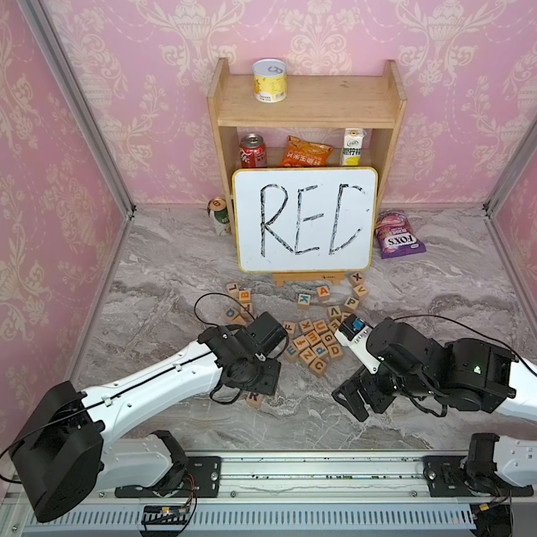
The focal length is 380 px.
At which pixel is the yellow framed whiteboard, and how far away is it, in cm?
(324, 226), 95.5 cm
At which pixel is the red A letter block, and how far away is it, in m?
(322, 293), 0.994 m
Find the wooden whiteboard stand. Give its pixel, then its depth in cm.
(336, 278), 100.9 cm
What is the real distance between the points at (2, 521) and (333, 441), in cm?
65.2
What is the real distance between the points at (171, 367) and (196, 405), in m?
0.387
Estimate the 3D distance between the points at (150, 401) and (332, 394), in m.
0.317
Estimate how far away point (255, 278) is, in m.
1.054
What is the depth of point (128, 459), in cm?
54.2
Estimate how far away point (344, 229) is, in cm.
96.6
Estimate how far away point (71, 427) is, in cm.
48.5
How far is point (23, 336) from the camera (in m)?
0.793
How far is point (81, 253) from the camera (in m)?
1.012
